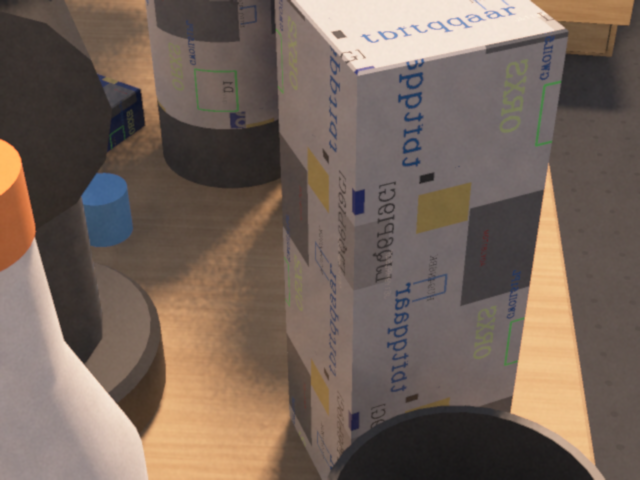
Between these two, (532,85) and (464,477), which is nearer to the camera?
(532,85)

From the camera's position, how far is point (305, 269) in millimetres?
390

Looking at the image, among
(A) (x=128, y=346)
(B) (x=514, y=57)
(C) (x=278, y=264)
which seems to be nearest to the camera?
(B) (x=514, y=57)

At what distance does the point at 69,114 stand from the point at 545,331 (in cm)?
26.4

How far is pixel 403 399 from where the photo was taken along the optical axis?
386 mm

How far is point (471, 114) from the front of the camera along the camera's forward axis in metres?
0.319

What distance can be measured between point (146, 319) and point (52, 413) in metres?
0.228

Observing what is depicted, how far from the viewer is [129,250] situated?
565 mm

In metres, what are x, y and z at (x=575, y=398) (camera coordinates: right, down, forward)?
(0.115, 0.071, 0.479)

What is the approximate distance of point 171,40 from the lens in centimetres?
56.1

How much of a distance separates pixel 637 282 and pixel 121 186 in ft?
3.479

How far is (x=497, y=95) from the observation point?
31.9 centimetres

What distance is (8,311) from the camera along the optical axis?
0.223 meters

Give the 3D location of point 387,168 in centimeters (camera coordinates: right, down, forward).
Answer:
(2.0, -2.1, 31.9)

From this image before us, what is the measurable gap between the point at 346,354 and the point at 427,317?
0.101ft

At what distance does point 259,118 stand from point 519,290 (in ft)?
0.814

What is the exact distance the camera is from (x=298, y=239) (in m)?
0.389

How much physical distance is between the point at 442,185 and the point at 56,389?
0.465 ft

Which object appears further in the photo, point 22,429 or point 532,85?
point 532,85

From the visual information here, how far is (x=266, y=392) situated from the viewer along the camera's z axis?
1.584 feet

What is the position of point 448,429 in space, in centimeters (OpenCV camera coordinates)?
(4.2, 6.1, 34.4)

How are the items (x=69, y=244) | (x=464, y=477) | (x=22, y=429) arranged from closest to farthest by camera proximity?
1. (x=22, y=429)
2. (x=464, y=477)
3. (x=69, y=244)

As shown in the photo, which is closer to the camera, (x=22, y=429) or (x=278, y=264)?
(x=22, y=429)
